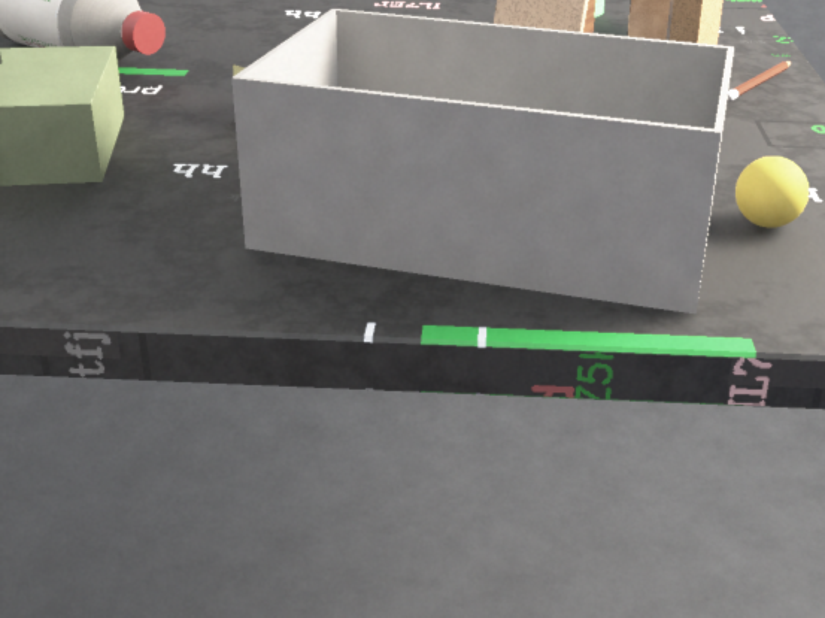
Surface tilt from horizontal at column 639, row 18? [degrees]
90

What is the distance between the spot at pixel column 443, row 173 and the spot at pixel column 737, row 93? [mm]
360

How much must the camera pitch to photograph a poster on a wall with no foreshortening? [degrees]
30

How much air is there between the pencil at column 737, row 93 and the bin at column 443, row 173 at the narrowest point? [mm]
183

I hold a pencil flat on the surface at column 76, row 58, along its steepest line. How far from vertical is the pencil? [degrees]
90

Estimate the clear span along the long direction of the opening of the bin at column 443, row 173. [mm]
230

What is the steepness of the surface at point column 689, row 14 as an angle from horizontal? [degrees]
90

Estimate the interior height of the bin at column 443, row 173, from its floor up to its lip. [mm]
91

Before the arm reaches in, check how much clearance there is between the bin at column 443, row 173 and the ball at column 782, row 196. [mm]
12

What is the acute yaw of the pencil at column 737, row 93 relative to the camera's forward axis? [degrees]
41

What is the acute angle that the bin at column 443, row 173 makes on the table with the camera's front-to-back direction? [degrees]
73

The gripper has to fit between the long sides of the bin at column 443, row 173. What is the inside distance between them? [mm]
131

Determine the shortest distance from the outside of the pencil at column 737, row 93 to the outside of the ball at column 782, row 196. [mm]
189

